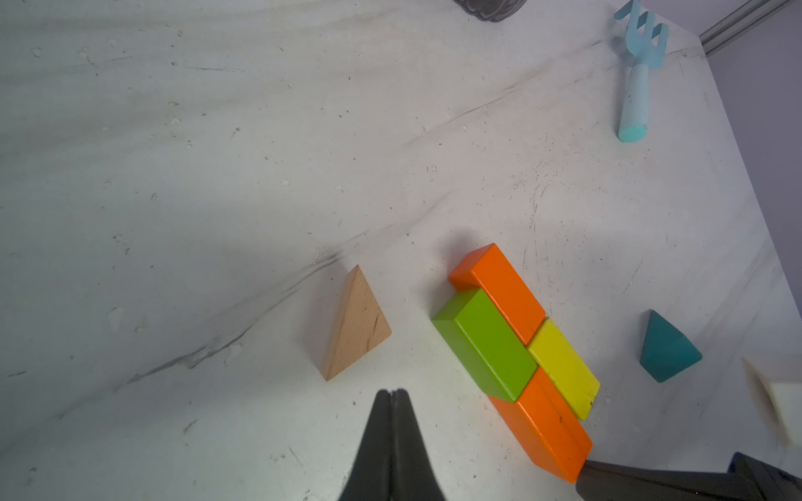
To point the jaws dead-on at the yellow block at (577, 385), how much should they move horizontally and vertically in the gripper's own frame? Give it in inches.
right 4.9 in, down 2.9 in
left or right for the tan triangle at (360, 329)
left
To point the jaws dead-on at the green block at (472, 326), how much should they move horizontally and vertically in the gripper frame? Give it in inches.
right 1.9 in, down 1.2 in
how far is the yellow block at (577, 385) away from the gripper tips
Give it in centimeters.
15.9 cm
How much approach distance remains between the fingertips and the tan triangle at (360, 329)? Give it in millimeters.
51 mm
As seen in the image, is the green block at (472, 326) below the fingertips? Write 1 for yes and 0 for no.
0
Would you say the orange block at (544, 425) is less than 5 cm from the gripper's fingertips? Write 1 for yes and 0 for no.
0
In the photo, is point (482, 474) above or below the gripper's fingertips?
below
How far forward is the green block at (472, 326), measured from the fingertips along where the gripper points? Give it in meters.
0.070 m
